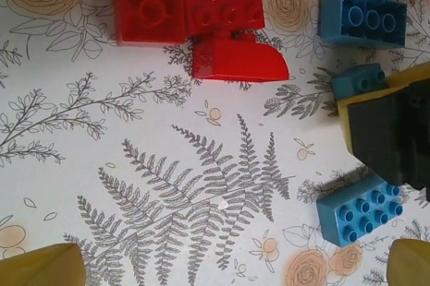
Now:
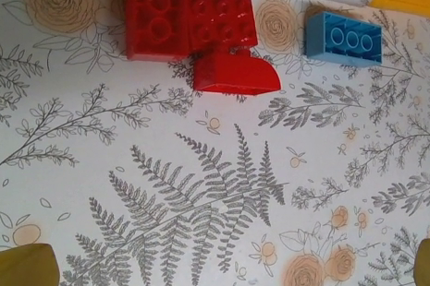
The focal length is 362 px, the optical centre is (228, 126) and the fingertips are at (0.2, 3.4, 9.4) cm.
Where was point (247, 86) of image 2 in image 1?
[250, 76]
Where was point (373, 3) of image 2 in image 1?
out of view
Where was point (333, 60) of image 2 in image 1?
[349, 42]
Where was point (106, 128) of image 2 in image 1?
[95, 122]
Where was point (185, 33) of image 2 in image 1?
[181, 16]
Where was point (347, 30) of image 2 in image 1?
[367, 9]
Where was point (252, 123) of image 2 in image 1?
[257, 112]
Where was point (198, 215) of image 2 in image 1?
[195, 212]
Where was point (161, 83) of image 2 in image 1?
[155, 71]
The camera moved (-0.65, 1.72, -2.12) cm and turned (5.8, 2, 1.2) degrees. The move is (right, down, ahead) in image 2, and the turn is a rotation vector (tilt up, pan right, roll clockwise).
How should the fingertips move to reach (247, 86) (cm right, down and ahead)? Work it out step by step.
Same point in image 1: (250, 76)
Lens distortion: small
With the camera's turn undone = (250, 76) rotated by (-5.8, -2, -1.2) degrees = (237, 113)
Shift in y = 113 - 86 = 27 px
Pixels from centre = 113 - 126 = -13 px
Depth = (focal length * move down - pixels from centre * move ahead) / shift = (362 * 1.72 - (-13) * (-2.12)) / 27 = (622.64 - 27.56) / 27 = 595.08 / 27 = 22.0 cm
Right of the camera = (x - centre x) * depth / focal length = (247 - 228) * 22.0 / 362 = 1.2 cm
Down from the camera = (y - centre y) * depth / focal length = (86 - 126) * 22.0 / 362 = -2.4 cm
From the fingertips = (right, down, depth) - fingertips = (1.2, -2.4, 22.0) - (0.2, 3.4, 9.4) = (1.0, -5.8, 12.6) cm
Between the fingers? no
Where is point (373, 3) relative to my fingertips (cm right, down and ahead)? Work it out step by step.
Same point in image 1: out of view, so can't triangulate
Estimated depth ~ 27.7 cm
Right of the camera = (x - centre x) * depth / focal length = (373 - 228) * 27.7 / 362 = 11.1 cm
Down from the camera = (y - centre y) * depth / focal length = (3 - 126) * 27.7 / 362 = -9.4 cm
From the fingertips = (right, down, depth) - fingertips = (11.1, -9.4, 27.7) - (0.2, 3.4, 9.4) = (10.9, -12.8, 18.3) cm
Between the fingers? no
